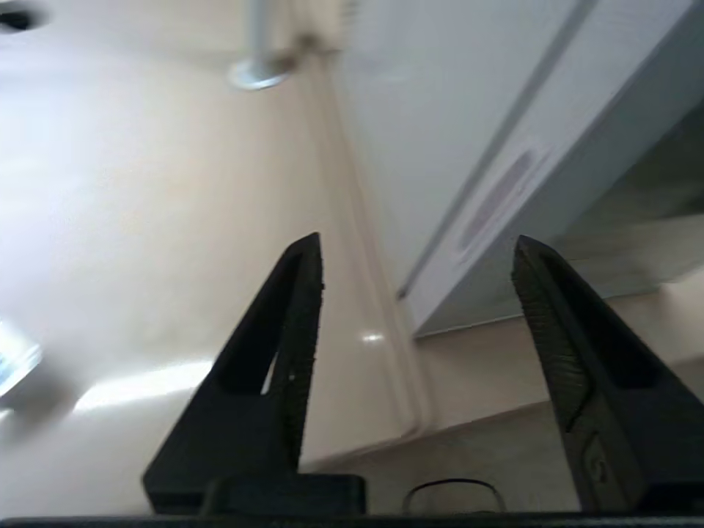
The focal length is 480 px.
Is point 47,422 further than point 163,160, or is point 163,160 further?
point 163,160

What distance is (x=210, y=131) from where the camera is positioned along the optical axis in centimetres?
62.6

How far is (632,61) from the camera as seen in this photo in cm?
20.0

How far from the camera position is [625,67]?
0.20 meters

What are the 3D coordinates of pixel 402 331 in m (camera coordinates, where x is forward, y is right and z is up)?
(0.512, 0.054, -0.073)

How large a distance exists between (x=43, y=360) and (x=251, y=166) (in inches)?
12.01

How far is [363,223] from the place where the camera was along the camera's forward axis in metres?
0.58

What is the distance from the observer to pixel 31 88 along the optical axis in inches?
24.50

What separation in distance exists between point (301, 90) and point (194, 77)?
143 mm

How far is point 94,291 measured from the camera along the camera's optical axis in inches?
20.01

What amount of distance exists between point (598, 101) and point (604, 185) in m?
0.08

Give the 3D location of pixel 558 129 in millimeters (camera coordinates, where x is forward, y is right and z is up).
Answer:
(251, 111, 72)

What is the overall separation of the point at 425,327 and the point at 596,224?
0.683 feet

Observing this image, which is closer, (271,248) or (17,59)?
(271,248)

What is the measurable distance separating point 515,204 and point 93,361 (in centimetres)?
41.6

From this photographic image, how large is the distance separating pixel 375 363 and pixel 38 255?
372mm

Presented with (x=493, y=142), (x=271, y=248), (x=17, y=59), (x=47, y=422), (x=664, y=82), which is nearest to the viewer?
(x=664, y=82)

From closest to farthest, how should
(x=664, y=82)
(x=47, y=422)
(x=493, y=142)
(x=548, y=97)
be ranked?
1. (x=664, y=82)
2. (x=548, y=97)
3. (x=493, y=142)
4. (x=47, y=422)

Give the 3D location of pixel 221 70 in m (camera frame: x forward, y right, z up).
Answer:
(0.678, -0.181, 0.269)

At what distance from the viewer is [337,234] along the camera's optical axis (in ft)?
1.89

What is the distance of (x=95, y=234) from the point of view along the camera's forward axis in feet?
1.77

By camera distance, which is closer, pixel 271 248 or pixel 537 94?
pixel 537 94

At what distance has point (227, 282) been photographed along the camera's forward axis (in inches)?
20.89
